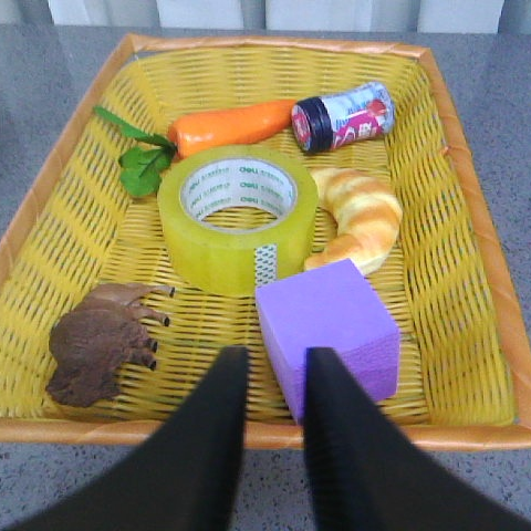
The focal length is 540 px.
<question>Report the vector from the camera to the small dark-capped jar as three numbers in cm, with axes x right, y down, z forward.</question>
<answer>4.3, -10.7, 44.8</answer>
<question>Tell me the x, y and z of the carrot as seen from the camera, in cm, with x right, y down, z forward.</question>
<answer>-6.3, -9.7, 43.8</answer>
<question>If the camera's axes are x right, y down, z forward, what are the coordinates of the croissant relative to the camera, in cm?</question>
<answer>6.0, -3.4, 37.8</answer>
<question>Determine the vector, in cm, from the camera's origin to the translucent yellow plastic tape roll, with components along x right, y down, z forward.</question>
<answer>-3.4, 0.5, 34.2</answer>
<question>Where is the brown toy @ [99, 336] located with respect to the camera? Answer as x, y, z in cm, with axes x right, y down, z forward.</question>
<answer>-9.8, 4.7, 30.3</answer>
